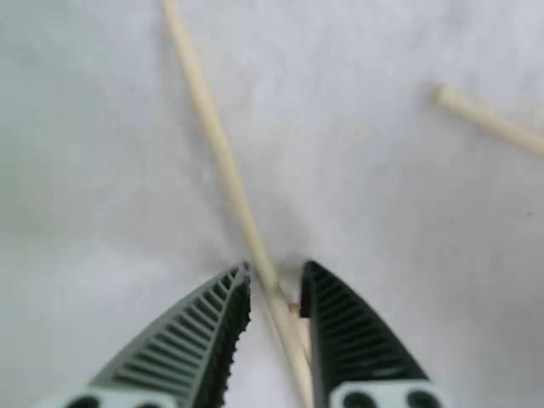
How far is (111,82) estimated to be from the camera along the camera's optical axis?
0.12 metres

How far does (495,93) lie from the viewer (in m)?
0.12

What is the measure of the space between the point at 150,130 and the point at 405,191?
0.09m

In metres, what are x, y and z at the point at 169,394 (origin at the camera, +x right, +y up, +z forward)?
(-0.020, -0.041, 0.080)

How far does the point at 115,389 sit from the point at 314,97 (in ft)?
0.31

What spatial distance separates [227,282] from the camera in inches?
4.79

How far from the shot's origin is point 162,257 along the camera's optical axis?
0.14m

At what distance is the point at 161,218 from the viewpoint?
137 mm

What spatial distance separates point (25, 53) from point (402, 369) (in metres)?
0.14

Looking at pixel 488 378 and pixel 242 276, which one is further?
pixel 488 378

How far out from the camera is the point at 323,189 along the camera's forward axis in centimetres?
13.1

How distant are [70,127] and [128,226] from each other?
38 millimetres

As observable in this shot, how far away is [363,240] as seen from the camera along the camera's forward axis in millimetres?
138

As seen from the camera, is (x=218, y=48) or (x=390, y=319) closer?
(x=218, y=48)

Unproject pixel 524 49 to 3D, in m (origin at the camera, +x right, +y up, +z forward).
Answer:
(0.076, 0.044, 0.113)

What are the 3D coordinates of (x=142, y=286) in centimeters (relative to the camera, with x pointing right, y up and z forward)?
(-4.6, -3.3, 14.7)

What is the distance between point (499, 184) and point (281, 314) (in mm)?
87

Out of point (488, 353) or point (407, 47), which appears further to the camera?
point (488, 353)

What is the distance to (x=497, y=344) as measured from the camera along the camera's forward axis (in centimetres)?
15.0

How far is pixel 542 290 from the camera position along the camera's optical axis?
141 millimetres

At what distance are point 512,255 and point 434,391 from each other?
81 mm
